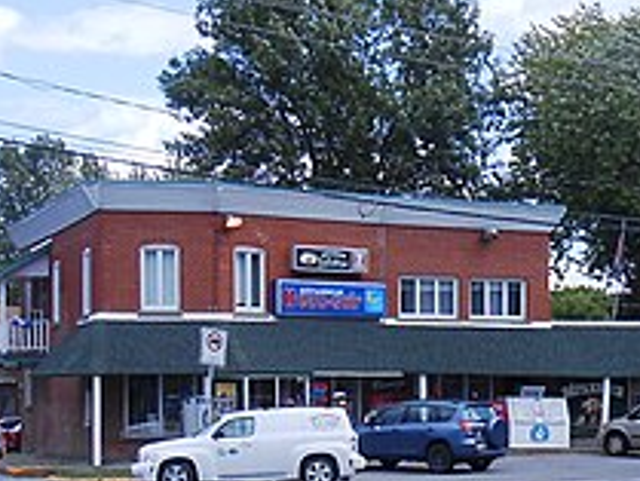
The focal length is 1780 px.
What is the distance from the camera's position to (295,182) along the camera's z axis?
70.0 meters

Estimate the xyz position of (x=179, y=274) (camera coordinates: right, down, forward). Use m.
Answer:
(-3.70, 0.90, 47.57)

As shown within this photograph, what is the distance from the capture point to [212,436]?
33.9 meters

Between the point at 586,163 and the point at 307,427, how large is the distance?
33.5 metres

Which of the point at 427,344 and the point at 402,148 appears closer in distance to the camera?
the point at 427,344

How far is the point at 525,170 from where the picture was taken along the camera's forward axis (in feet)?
228

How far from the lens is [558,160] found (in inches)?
2600

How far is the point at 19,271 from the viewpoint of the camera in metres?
55.3

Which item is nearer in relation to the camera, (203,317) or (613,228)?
(203,317)

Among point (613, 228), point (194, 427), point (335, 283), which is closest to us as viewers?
point (194, 427)

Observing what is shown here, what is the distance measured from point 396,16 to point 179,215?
25219mm

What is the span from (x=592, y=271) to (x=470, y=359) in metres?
23.1

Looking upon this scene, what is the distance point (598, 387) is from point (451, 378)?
4.88 meters

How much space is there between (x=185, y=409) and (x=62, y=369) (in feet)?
10.8

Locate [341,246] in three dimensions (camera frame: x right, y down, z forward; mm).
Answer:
(611, 171, 49761)

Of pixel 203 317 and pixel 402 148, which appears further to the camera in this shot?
pixel 402 148

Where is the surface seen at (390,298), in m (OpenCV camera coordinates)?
(2.02, 1.66, 50.91)

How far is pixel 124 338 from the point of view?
150 ft

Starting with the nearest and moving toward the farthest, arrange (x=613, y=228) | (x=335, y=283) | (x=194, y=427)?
(x=194, y=427)
(x=335, y=283)
(x=613, y=228)

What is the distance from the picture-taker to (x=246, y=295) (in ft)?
159

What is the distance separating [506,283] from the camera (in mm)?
53224

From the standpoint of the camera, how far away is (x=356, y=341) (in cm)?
4879

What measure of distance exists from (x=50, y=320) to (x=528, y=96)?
25.2 m
